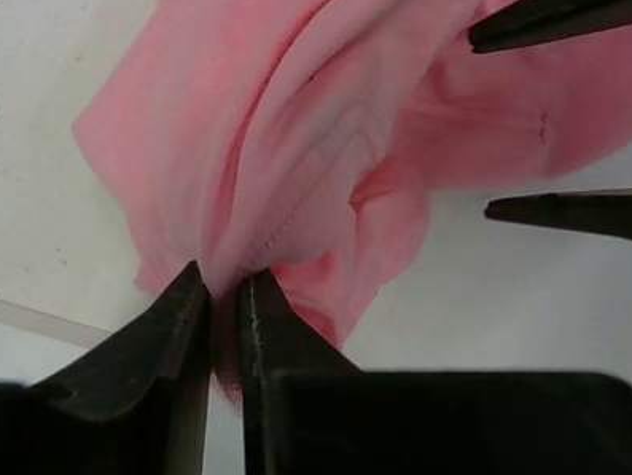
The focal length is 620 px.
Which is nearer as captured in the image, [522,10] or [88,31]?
[522,10]

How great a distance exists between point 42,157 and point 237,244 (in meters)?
0.184

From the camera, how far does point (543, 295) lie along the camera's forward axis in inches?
11.49

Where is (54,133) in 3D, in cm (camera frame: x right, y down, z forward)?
(-11.7, -4.7, 26.5)

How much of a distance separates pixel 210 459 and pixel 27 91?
0.195 m

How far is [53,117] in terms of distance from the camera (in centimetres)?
26.3

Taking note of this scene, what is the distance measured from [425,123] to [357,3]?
0.413 feet

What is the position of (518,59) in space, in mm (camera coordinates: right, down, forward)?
(77, -69, 246)

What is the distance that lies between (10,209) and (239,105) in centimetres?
19.1

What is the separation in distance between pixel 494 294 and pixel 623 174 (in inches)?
2.90

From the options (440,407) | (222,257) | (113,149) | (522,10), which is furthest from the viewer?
(113,149)

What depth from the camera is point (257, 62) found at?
0.438 ft

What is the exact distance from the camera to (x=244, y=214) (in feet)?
0.404

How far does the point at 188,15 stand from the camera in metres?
0.165

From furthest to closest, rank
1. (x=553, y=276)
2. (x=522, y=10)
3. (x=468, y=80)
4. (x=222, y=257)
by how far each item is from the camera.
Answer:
(x=553, y=276) > (x=468, y=80) > (x=522, y=10) > (x=222, y=257)

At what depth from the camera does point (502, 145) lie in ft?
0.841

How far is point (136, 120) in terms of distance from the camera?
0.183 metres

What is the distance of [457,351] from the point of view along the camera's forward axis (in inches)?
11.73

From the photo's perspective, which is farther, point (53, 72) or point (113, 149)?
point (53, 72)

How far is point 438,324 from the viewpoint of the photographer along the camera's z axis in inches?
11.57

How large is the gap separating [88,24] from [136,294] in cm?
12.2

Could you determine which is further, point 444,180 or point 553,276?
point 553,276

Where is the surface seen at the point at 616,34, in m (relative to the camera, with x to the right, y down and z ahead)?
(0.110, -0.075, 0.237)
